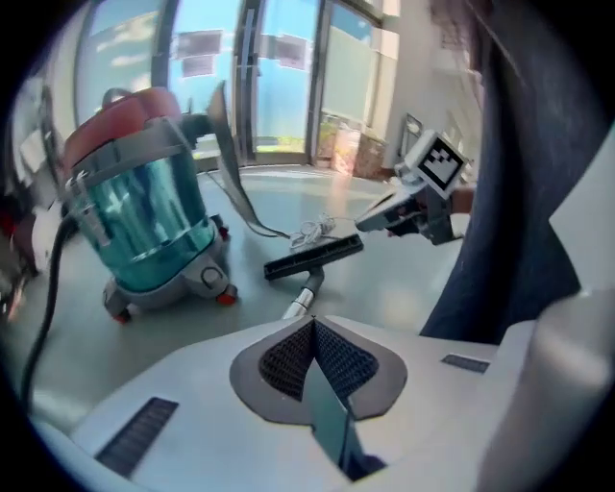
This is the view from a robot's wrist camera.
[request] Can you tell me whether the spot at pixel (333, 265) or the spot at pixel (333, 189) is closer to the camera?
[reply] The spot at pixel (333, 265).
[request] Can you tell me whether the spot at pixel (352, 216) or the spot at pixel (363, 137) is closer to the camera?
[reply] The spot at pixel (352, 216).
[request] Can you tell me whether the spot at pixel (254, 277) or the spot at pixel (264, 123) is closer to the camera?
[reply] The spot at pixel (254, 277).
